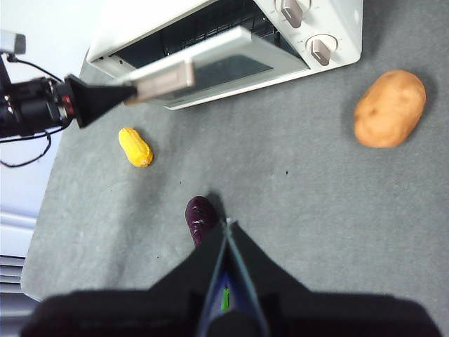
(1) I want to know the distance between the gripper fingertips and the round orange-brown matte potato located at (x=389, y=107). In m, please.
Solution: Distance from the claw tips to the round orange-brown matte potato located at (x=389, y=107) is estimated at 0.278 m.
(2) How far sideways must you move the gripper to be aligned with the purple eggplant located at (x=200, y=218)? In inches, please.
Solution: Lining my fingers up with the purple eggplant located at (x=200, y=218) takes a sideways move of 1.7 in to the left.
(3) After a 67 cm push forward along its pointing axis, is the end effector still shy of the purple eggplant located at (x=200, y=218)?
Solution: no
